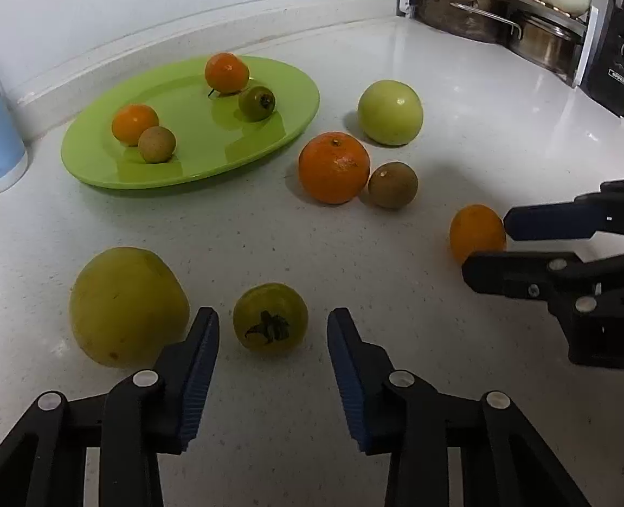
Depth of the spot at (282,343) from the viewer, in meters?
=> The camera is 0.122 m from the spot at (282,343).
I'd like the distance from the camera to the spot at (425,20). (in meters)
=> The camera is 0.535 m from the spot at (425,20).
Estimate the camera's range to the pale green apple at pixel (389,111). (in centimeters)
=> Roughly 20.9 cm.
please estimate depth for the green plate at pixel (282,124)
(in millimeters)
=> 223 mm from the camera.
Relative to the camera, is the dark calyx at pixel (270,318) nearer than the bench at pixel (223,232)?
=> yes
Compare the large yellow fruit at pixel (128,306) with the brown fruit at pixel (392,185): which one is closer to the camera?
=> Should be the large yellow fruit.
